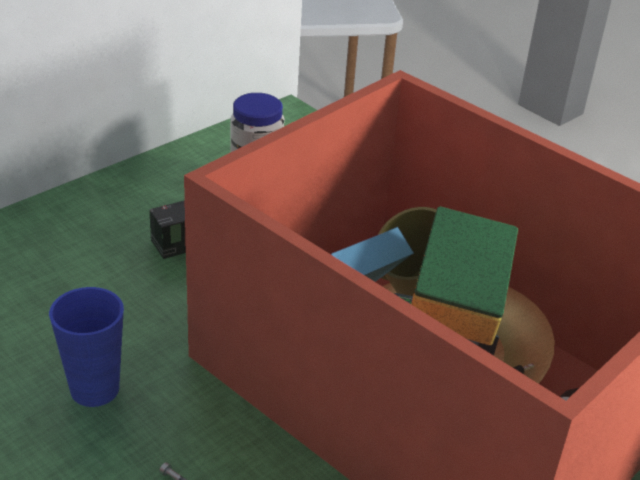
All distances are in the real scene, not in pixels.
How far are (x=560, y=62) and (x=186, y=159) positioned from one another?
186.3 centimetres

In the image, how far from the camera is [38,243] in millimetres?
1167

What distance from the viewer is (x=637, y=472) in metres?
0.949

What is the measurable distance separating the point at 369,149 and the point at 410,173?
0.202ft

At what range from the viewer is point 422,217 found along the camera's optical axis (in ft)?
3.308

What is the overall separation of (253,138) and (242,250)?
0.329 m

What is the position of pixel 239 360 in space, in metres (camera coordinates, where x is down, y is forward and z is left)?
(0.114, 0.970, 0.076)

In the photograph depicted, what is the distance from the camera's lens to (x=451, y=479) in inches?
32.18

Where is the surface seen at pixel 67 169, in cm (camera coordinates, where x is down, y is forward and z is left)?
(-8.7, 125.7, 31.0)

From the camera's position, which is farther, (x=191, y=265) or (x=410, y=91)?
(x=410, y=91)

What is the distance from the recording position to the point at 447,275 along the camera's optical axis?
84.9cm

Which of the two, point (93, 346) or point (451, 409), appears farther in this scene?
point (93, 346)

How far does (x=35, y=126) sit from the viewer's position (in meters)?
1.192

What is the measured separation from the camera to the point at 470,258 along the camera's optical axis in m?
0.868

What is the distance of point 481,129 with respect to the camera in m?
1.024

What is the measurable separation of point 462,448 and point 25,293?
535 millimetres

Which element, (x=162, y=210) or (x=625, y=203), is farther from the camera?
(x=162, y=210)
